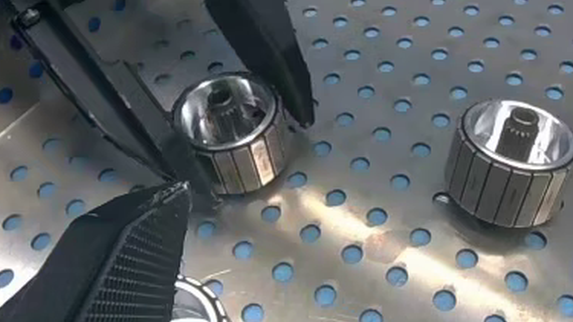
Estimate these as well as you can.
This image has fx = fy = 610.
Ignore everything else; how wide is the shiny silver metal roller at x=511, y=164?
approx. 3.6 centimetres
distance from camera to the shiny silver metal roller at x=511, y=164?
approx. 18.0 centimetres
